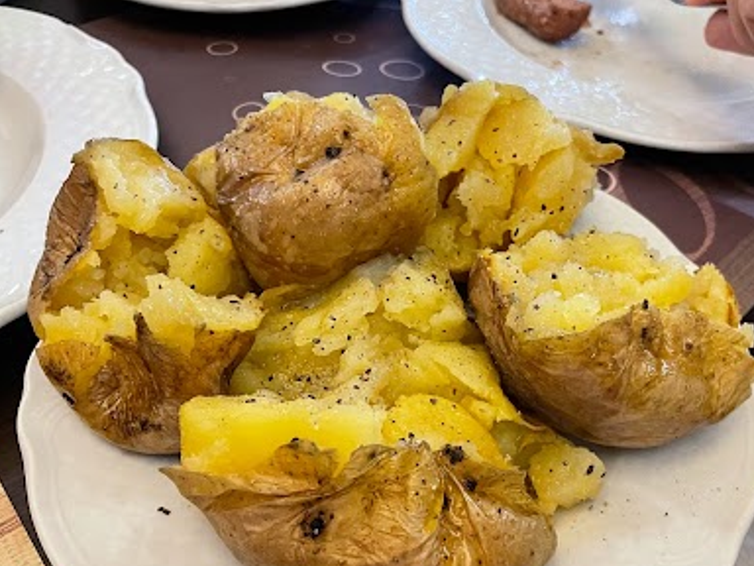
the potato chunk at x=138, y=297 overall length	3.3 inches
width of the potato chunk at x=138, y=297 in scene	2.3 inches
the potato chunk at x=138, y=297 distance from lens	14.7 inches
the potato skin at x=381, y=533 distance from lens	12.8 inches
